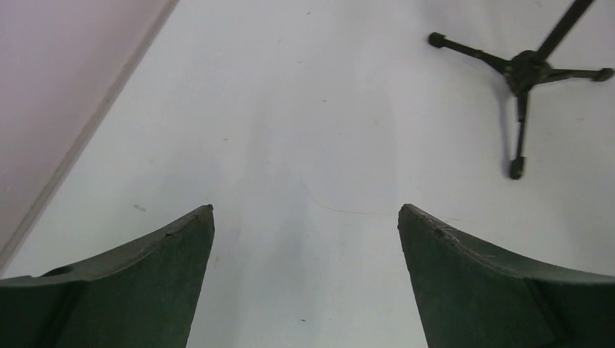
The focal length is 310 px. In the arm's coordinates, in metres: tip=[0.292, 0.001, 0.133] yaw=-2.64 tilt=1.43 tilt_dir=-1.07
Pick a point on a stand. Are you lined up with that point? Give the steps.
Stand: at (526, 70)
Where the gripper would land, going straight down: (309, 279)
Offset right in the image ≈ 0.230 m
Offset up in the image ≈ 0.203 m
Image right, in the arm's axes = (cos(yaw), sin(yaw)) = (cos(-2.64), sin(-2.64)) = (-0.877, -0.481)
Image up, in the arm's axes = (-sin(yaw), cos(yaw)) = (0.481, -0.877)
Move = offset right × image right + offset up × image up = 0.230 × (-0.877, -0.481) + 0.203 × (0.481, -0.877) = (-0.104, -0.289) m
Goal = tip + move = (0.292, 0.001) + (-0.104, -0.289) = (0.188, -0.288) m
Distance to move = √((-0.104)² + (-0.289)²) = 0.307 m
Lined up (within 0.02 m)? 0.307 ≥ 0.02, so no
